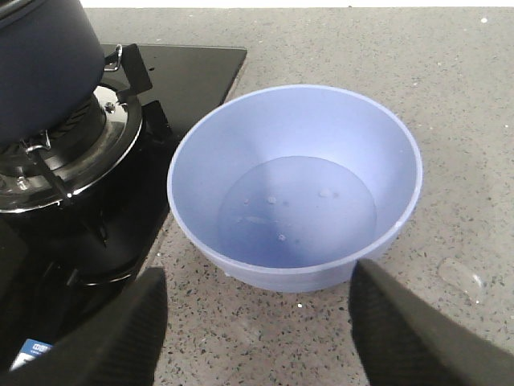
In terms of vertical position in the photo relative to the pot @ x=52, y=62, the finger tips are further down.
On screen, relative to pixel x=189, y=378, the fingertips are higher.
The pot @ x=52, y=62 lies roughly 24.5 centimeters from the fingertips.
